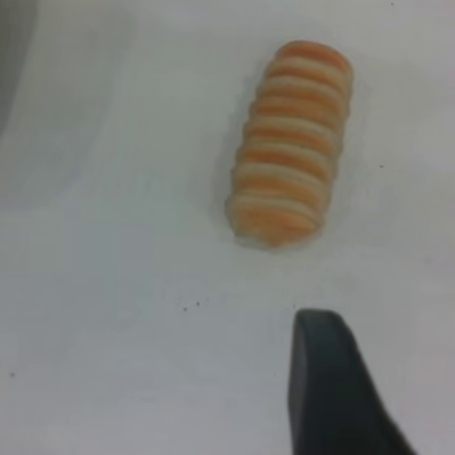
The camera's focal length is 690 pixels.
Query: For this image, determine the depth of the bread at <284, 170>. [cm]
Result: 42.9 centimeters
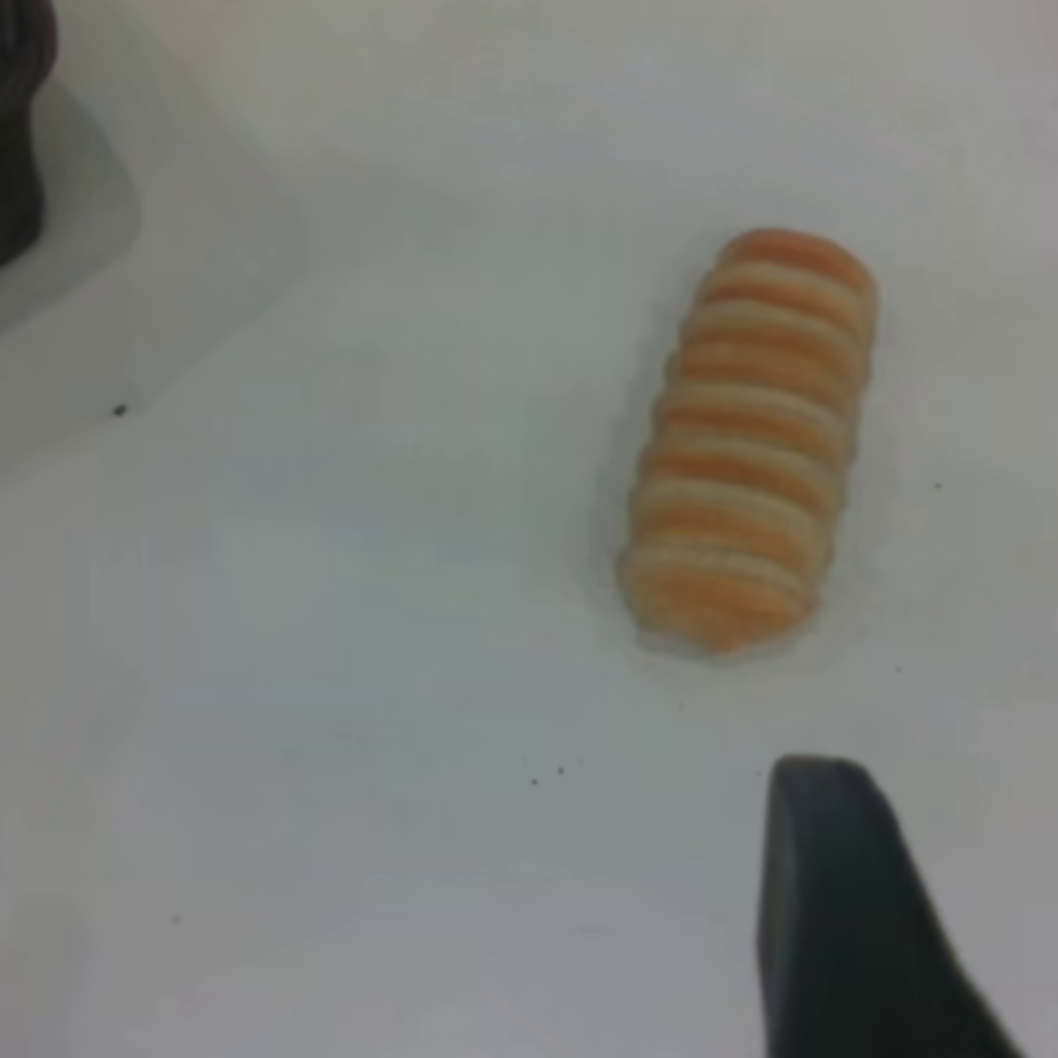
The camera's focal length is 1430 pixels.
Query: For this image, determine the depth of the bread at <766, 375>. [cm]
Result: 44.8 centimeters
